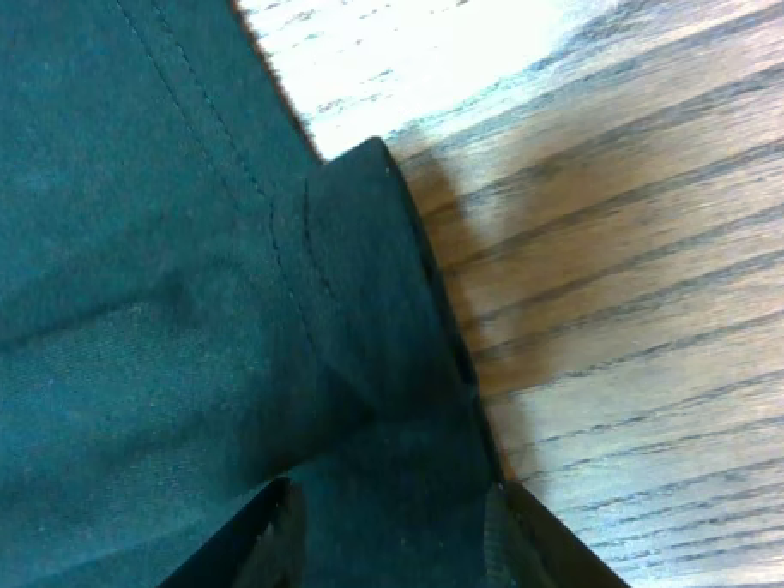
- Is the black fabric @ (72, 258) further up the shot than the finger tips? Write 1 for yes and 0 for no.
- 1.
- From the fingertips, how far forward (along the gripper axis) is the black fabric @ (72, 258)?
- 1.6 inches forward.
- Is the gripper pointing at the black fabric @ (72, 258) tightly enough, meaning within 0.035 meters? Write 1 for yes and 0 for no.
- 0
